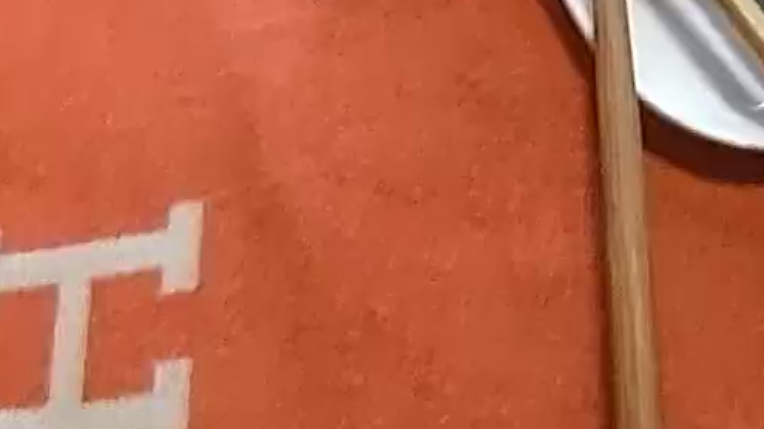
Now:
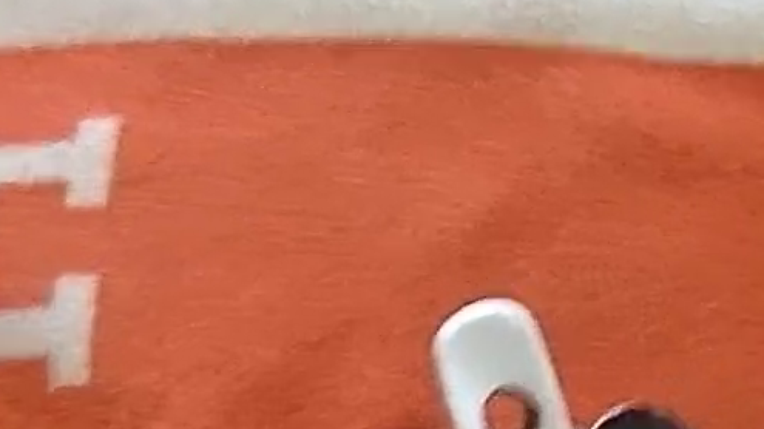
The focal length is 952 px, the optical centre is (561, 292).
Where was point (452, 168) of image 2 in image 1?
out of view
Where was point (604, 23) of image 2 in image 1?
out of view
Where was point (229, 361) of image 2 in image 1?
out of view
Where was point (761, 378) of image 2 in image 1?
out of view
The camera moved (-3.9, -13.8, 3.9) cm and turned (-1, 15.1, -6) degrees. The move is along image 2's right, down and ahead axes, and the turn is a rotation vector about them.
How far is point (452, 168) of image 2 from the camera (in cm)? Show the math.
Match in image 1: out of view, so can't triangulate
Estimated depth ≈ 15.1 cm
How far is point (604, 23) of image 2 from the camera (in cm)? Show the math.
Match in image 1: out of view, so can't triangulate
Estimated depth ≈ 17.1 cm
